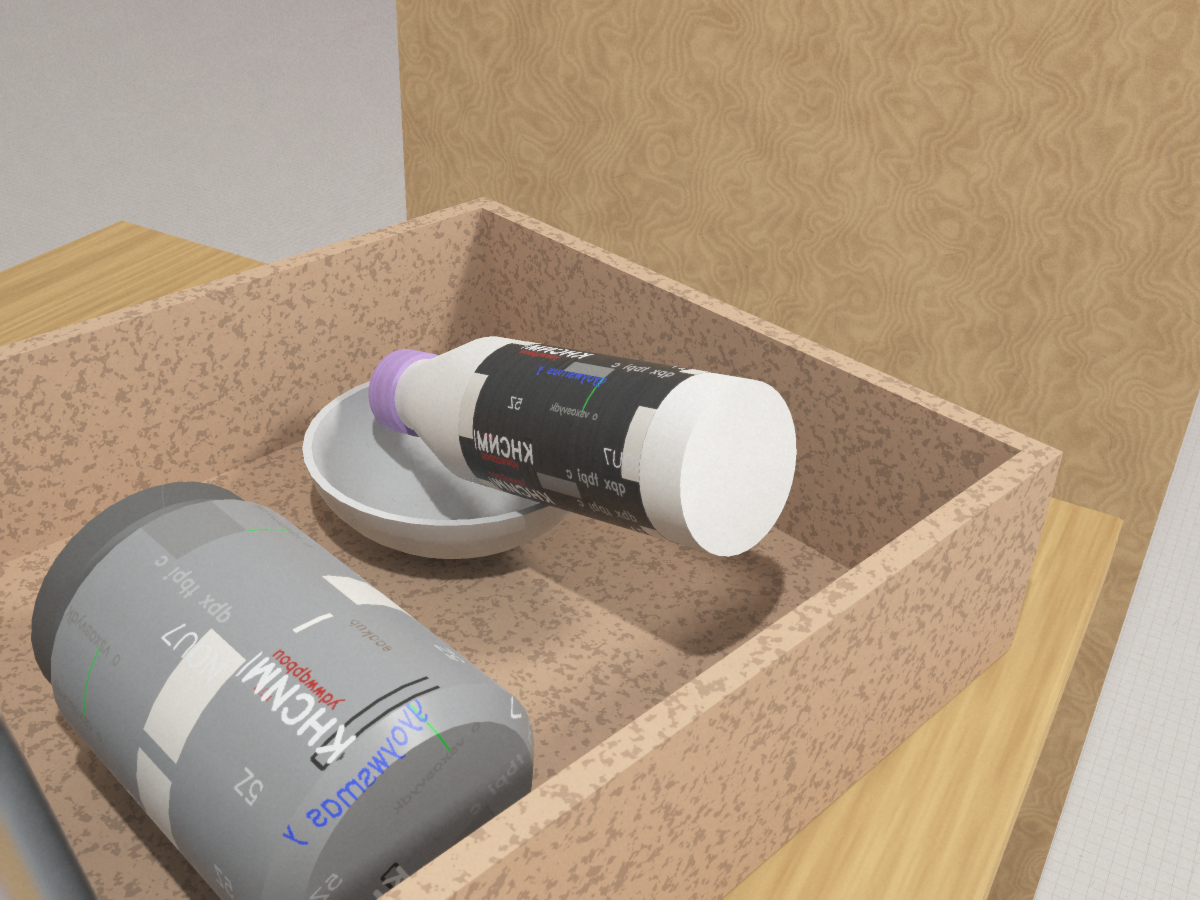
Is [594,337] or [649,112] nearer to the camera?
[594,337]

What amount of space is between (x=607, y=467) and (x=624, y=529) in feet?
0.34

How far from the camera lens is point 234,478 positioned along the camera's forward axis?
477 mm

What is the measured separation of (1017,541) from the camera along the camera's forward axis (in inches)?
14.91

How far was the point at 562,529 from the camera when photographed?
0.46m

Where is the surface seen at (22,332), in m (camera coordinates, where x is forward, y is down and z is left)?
(0.576, -0.053, 0.258)

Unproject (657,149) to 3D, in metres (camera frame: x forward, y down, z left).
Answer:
(0.806, -0.188, -0.036)

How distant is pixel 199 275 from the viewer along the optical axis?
63.2 centimetres

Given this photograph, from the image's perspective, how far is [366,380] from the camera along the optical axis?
0.51m

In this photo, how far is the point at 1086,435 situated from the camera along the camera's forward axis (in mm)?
753

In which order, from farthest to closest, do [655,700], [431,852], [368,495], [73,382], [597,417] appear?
1. [368,495]
2. [73,382]
3. [655,700]
4. [597,417]
5. [431,852]

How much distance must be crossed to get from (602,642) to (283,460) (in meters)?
0.16

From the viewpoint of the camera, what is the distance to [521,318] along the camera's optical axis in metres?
0.53

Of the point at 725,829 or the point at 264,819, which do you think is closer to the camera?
the point at 264,819

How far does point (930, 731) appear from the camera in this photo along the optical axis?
38.4 centimetres

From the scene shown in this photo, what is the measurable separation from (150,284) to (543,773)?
0.37 meters

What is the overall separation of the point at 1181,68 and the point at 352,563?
482 mm
